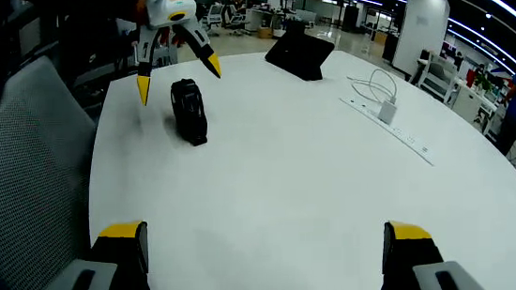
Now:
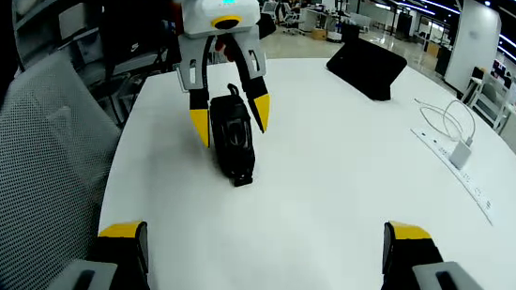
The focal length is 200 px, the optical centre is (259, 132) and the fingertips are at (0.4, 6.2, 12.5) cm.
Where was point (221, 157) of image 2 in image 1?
[180, 124]
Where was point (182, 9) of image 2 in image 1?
[148, 11]
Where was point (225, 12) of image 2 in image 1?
[177, 9]
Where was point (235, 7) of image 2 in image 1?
[182, 6]
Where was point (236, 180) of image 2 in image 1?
[194, 141]
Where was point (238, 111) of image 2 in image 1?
[192, 88]
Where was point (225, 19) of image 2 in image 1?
[177, 13]
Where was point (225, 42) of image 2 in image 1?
[175, 31]
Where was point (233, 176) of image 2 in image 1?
[192, 139]
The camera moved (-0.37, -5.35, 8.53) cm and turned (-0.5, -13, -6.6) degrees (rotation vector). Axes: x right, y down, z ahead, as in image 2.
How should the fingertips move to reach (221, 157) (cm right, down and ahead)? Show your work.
Match in image 1: (180, 124)
Lens distortion: small
With the camera's turn undone = (180, 124) rotated by (0.5, 13, 6.6) degrees = (230, 117)
Disparity in y = 117 - 157 = -40 px
Pixels from centre = 117 - 132 = -15 px
Depth = (focal length × move down - pixels from centre × move ahead) / disparity = (200 × (-5.35) - (-15) × 8.53) / (-40) = (-1070 - (-127.95)) / (-40) = -942.05 / (-40) = 23.6 cm
Right of the camera = (x - centre x) × depth / focal length = (221 - 259) × 23.6 / 200 = -4.5 cm
Down from the camera = (y - centre y) × depth / focal length = (157 - 132) × 23.6 / 200 = 3.0 cm
Offset = (right, down, depth) - fingertips = (-4.5, 3.0, 23.6) - (0.4, 6.2, 12.5) = (-4.9, -3.2, 11.1) cm
Would closing now pinch that exact spot? no
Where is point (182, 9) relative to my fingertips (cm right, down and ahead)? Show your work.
Match in image 1: (148, 11)
Lens distortion: too large to triangulate
Estimated depth ≈ 16.0 cm
Right of the camera ≈ -7.6 cm
Down from the camera ≈ -12.2 cm
Offset = (right, down, depth) - fingertips = (-7.6, -12.2, 16.0) - (0.4, 6.2, 12.5) = (-8.0, -18.4, 3.5) cm
Would closing now pinch that exact spot? no
